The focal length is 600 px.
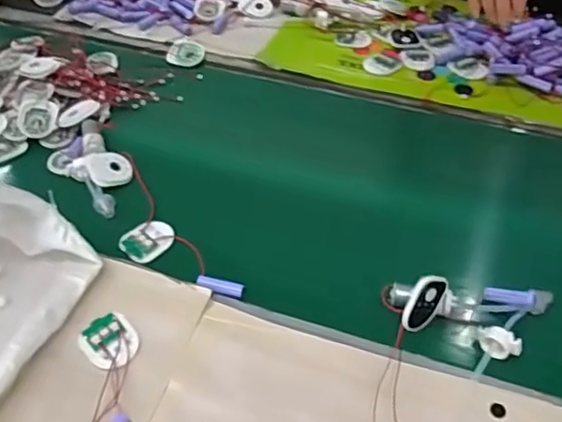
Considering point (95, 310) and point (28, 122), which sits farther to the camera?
point (28, 122)

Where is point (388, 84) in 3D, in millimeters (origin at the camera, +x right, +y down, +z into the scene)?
(163, -192, 905)

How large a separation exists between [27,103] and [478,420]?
2.295 ft

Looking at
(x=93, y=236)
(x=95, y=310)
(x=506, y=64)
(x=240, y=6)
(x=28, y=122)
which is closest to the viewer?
(x=95, y=310)

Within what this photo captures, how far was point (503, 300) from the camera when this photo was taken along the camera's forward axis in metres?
0.617

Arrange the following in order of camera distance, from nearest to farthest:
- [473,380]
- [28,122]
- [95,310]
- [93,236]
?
1. [473,380]
2. [95,310]
3. [93,236]
4. [28,122]

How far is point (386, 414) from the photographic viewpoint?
1.689 ft

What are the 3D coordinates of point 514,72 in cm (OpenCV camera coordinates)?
(35.6, -21.1, 90.8)

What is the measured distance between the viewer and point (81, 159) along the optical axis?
2.498 ft

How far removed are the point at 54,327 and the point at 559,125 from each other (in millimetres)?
716

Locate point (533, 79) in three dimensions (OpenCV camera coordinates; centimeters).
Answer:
(37.9, -19.8, 89.5)

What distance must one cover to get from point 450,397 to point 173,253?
12.91 inches

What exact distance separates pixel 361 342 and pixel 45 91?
0.585m

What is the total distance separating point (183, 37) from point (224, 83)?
5.66 inches

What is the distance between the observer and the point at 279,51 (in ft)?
3.173

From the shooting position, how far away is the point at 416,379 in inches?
21.14

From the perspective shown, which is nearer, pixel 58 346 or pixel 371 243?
pixel 58 346

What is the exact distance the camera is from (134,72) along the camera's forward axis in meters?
0.939

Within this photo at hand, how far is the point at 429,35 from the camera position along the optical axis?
99.8 cm

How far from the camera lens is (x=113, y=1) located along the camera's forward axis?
42.37 inches

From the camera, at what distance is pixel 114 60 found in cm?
96.3

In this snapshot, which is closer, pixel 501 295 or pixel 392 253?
pixel 501 295

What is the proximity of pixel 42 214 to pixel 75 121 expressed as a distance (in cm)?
26.6
